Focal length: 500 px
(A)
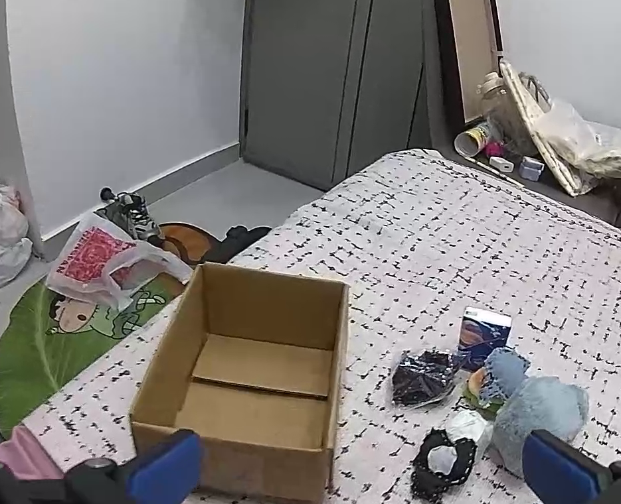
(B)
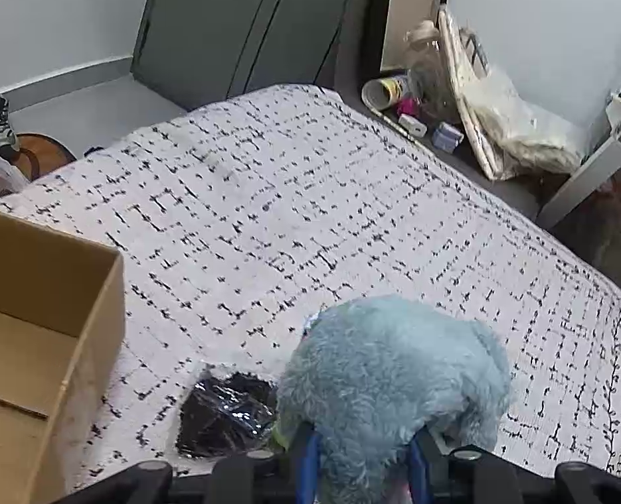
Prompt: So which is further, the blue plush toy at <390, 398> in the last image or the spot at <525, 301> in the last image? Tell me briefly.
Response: Farther: the spot at <525, 301> in the last image

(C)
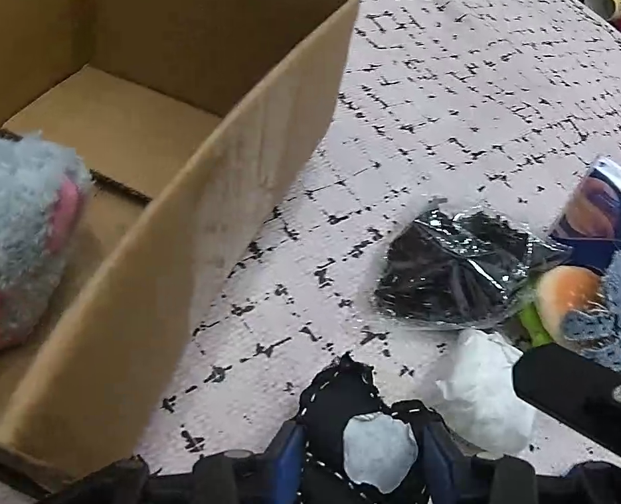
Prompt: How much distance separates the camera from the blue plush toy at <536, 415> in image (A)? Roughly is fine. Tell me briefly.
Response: The camera is 36cm from the blue plush toy at <536, 415> in image (A).

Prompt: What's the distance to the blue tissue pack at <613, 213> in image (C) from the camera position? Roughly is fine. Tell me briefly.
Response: I'd say 19cm.

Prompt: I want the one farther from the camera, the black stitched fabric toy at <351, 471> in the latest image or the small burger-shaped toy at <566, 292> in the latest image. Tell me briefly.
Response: I think the small burger-shaped toy.

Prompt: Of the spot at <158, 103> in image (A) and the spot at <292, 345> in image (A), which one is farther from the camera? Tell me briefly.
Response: It's the spot at <158, 103> in image (A).

